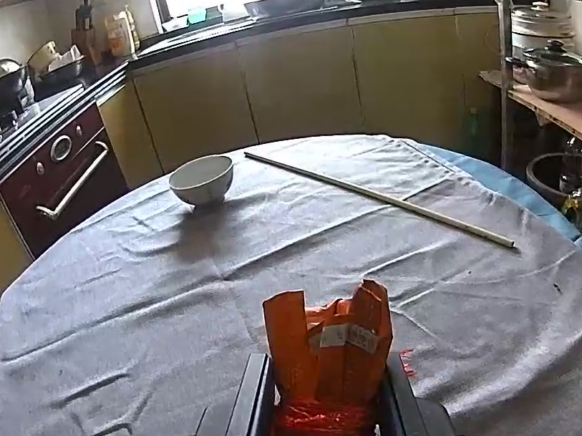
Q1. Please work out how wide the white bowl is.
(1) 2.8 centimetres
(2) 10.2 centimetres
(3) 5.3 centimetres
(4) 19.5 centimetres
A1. 2

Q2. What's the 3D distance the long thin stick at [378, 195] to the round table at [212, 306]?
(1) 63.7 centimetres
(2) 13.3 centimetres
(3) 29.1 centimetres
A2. 3

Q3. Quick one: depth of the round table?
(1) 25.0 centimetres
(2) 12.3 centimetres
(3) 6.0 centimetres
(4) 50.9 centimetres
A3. 4

